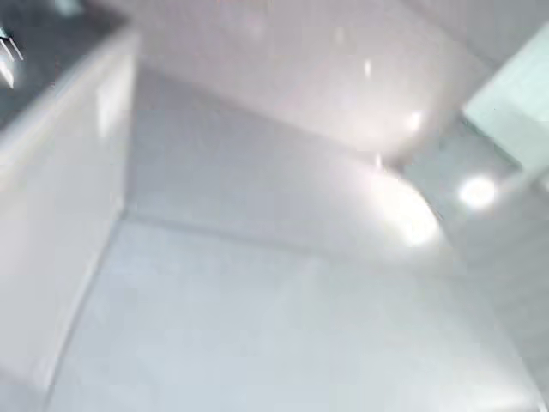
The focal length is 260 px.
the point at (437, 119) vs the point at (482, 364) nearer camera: The point at (482, 364).
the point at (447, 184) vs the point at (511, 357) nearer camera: The point at (511, 357).
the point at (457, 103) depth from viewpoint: 45.5 inches.
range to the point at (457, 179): 46.3 inches.
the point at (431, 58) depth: 40.7 inches.
